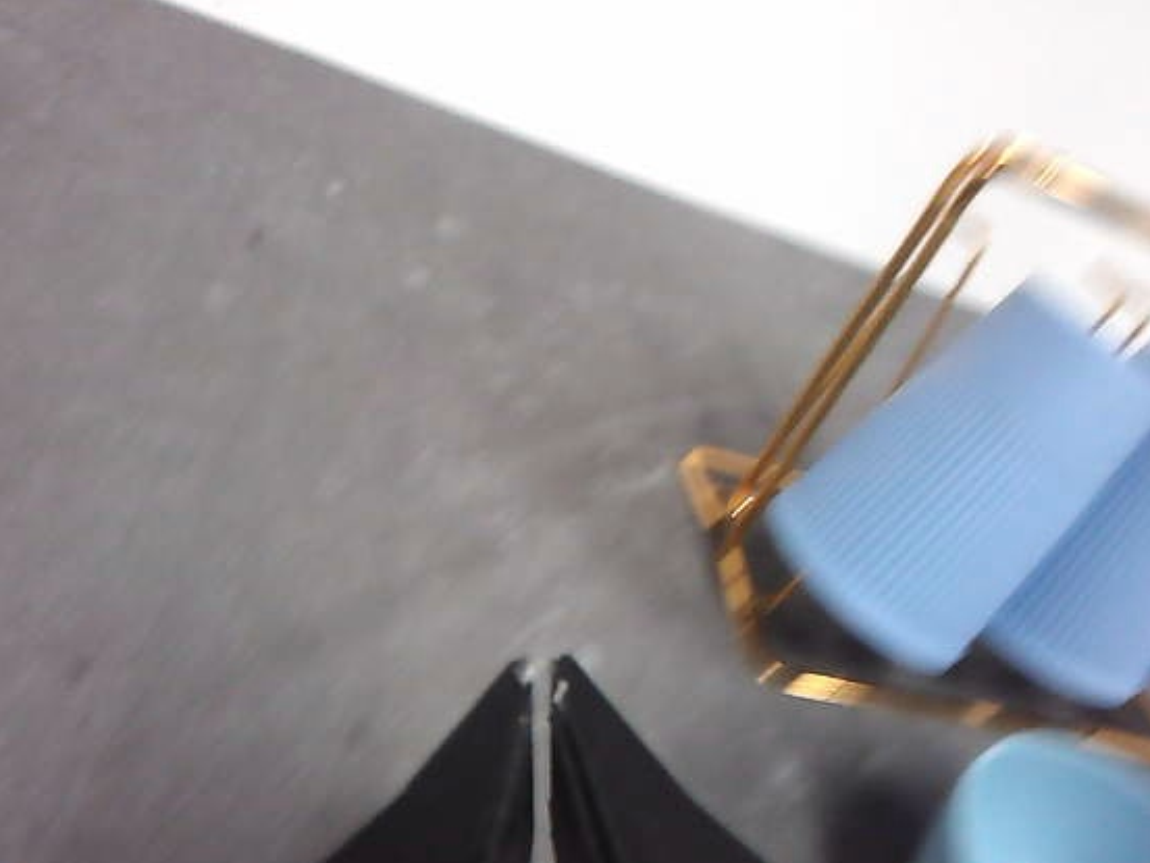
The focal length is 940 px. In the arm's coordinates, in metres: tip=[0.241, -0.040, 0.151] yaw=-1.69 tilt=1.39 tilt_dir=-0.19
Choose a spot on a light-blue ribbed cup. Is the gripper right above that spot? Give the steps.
Light-blue ribbed cup: at (916, 525)
Going straight down, the gripper lands: below the picture
Gap right in the picture ≈ 0.140 m
Gap up in the picture ≈ 0.155 m
Picture right, in the arm's axes = (cos(yaw), sin(yaw)) = (cos(-1.69), sin(-1.69)) = (-0.119, -0.993)
Picture up, in the arm's axes = (-sin(yaw), cos(yaw)) = (0.993, -0.119)
Move = gap right * picture right + gap up * picture up = 0.140 * (-0.119, -0.993) + 0.155 * (0.993, -0.119) = (0.137, -0.157) m
New position = tip + move = (0.241, -0.040) + (0.137, -0.157) = (0.378, -0.197) m
Length of the move = sqrt(0.137^2 + (-0.157)^2) = 0.208 m
Lined up (within 0.02 m)? 0.208 >= 0.02, so no
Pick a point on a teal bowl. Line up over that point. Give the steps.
Teal bowl: at (1055, 855)
Going straight down, the gripper lands: below the picture
Gap right in the picture ≈ 0.209 m
Gap up in the picture ≈ 0.098 m
Picture right, in the arm's axes = (cos(yaw), sin(yaw)) = (cos(-1.69), sin(-1.69)) = (-0.119, -0.993)
Picture up, in the arm's axes = (-sin(yaw), cos(yaw)) = (0.993, -0.119)
Move = gap right * picture right + gap up * picture up = 0.209 * (-0.119, -0.993) + 0.098 * (0.993, -0.119) = (0.072, -0.219) m
New position = tip + move = (0.241, -0.040) + (0.072, -0.219) = (0.313, -0.259) m
Length of the move = sqrt(0.072^2 + (-0.219)^2) = 0.231 m
Already lined up (within 0.02 m)? 0.231 >= 0.02, so no
